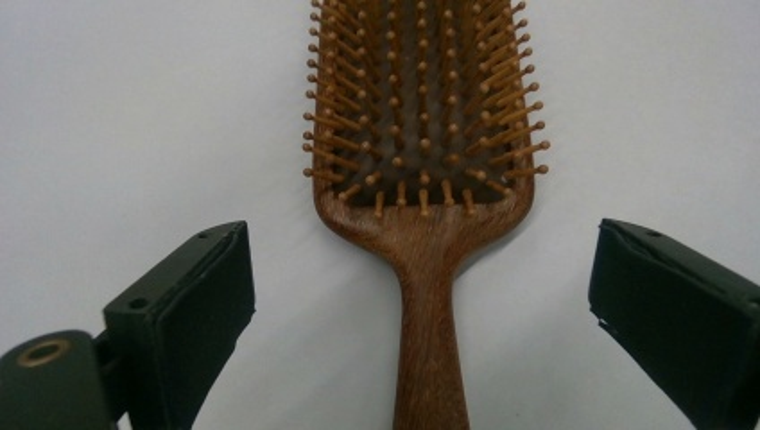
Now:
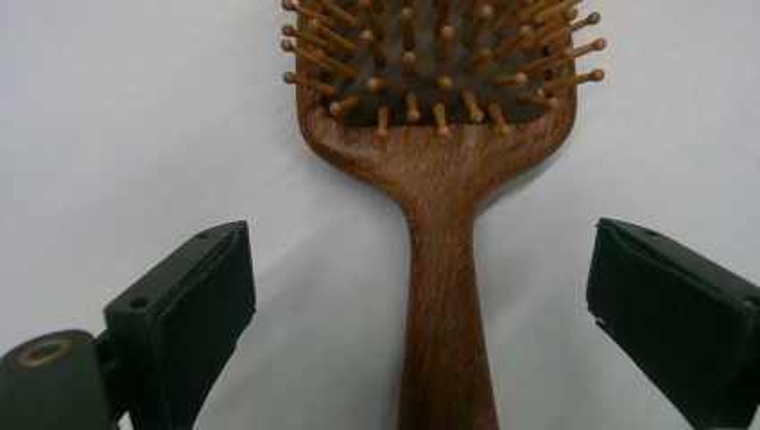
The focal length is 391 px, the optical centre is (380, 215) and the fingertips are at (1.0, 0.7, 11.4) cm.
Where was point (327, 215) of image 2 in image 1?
[335, 275]
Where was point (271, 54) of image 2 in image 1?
[294, 150]
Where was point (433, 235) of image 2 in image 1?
[419, 294]
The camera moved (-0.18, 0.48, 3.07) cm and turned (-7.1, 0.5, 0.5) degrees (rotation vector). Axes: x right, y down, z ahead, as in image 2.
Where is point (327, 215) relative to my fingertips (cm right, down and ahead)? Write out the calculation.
Match in image 1: (335, 275)
Lens distortion: small
With the camera's turn undone = (335, 275) rotated by (7.1, -0.5, -0.5) degrees = (332, 227)
Shift in y = 227 - 215 = 12 px
Pixels from centre = 227 - 215 = 12 px
Depth = (focal length · move down - pixels from centre · move ahead) / shift = (391 · 0.48 - 12 · 3.07) / 12 = (187.68 - 36.84) / 12 = 150.84 / 12 = 12.6 cm
Right of the camera = (x - centre x) · depth / focal length = (327 - 380) · 12.6 / 391 = -1.7 cm
Down from the camera = (y - centre y) · depth / focal length = (215 - 215) · 12.6 / 391 = 0.0 cm
From the fingertips = (right, down, depth) - fingertips = (-1.7, 0.0, 12.6) - (1.0, 0.7, 11.4) = (-2.7, -0.7, 1.2) cm
Between the fingers? maybe
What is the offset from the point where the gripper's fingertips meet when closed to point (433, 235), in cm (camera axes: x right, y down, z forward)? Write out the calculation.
Match in image 1: (419, 294)
Lens distortion: small
With the camera's turn undone = (419, 294) rotated by (7.1, -0.5, -0.5) degrees = (415, 244)
Shift in x = 415 - 433 = -18 px
Pixels from centre = 415 - 380 = 35 px
Depth = (focal length · move right - pixels from centre · move ahead) / shift = (391 · (-0.18) - 35 · 3.07) / (-18) = (-70.38 - 107.45) / (-18) = -177.83 / (-18) = 9.9 cm
Right of the camera = (x - centre x) · depth / focal length = (433 - 380) · 9.9 / 391 = 1.3 cm
Down from the camera = (y - centre y) · depth / focal length = (235 - 215) · 9.9 / 391 = 0.5 cm
From the fingertips = (right, down, depth) - fingertips = (1.3, 0.5, 9.9) - (1.0, 0.7, 11.4) = (0.3, -0.2, -1.5) cm
Between the fingers? yes
